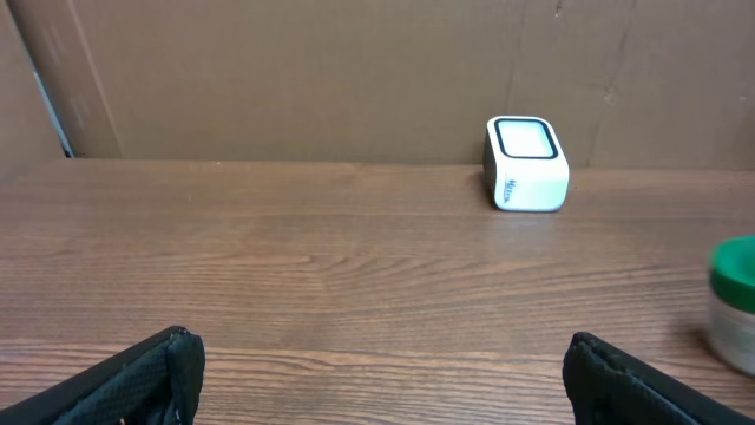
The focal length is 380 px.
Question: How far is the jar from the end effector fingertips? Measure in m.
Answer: Roughly 0.304 meters.

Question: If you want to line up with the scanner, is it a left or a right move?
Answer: Right.

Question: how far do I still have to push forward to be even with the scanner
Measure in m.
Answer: Roughly 0.382 meters.

